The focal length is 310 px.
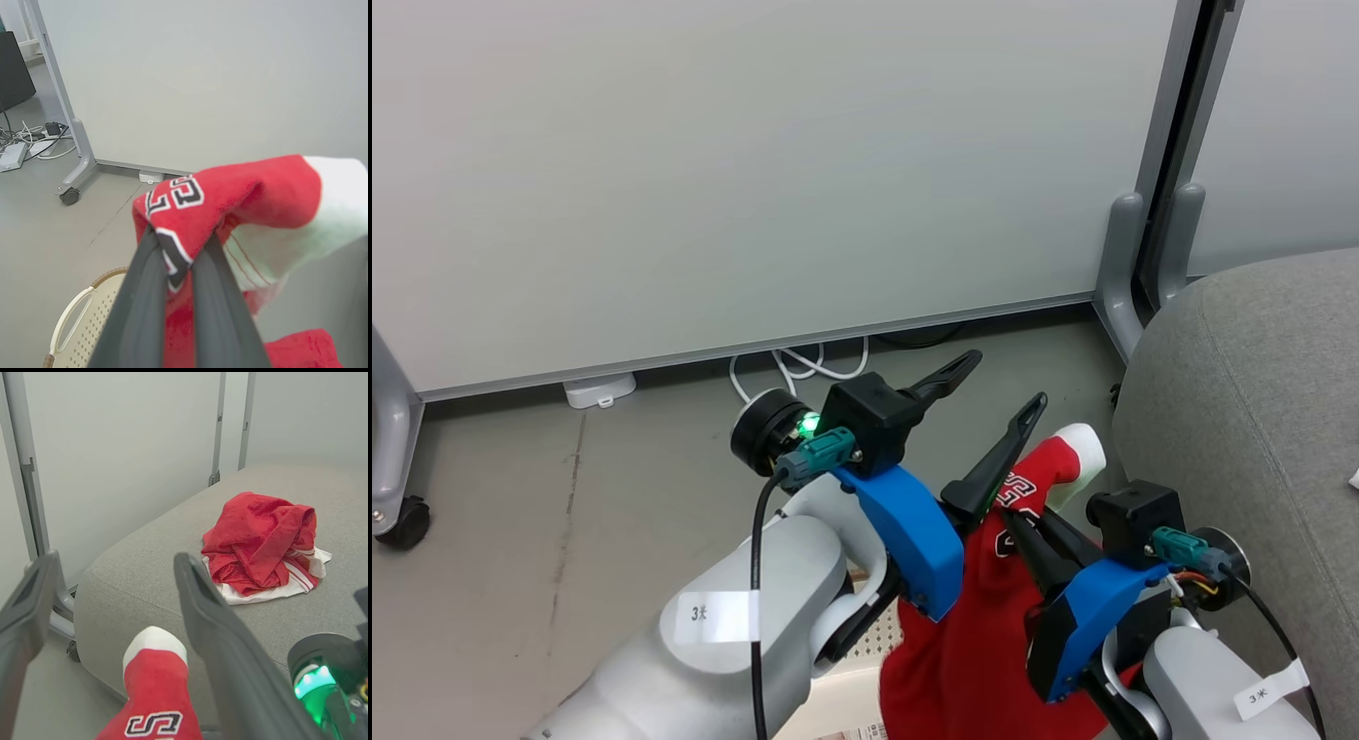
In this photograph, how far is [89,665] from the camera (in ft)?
2.081

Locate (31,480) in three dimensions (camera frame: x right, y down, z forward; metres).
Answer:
(-0.369, -0.186, 0.703)

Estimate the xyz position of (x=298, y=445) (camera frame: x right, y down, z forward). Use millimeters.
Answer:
(480, -469, 1398)

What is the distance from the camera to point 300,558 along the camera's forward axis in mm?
517

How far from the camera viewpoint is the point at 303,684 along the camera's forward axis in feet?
0.595

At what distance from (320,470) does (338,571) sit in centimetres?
64.9

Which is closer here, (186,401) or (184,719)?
(184,719)

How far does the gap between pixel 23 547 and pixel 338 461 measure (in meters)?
1.241

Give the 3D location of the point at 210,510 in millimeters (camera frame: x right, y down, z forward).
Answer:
(63, -111, 770)

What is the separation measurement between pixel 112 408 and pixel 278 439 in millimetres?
830

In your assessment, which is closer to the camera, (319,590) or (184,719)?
(184,719)

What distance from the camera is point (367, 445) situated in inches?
50.22

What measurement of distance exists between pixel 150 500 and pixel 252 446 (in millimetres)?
610

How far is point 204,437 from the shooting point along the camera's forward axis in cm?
144.3

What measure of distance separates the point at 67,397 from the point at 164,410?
1.543 feet

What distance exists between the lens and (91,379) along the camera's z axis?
0.774 meters

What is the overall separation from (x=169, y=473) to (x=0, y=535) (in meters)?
0.769

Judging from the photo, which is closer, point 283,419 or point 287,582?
point 287,582

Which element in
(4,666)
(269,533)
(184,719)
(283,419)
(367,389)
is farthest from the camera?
(283,419)

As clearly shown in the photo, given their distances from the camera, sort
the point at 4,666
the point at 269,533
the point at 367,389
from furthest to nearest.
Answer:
the point at 367,389 > the point at 269,533 > the point at 4,666

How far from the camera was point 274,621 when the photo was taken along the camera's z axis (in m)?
0.457

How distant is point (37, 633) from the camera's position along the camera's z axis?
0.079 m

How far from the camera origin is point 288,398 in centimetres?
133.5
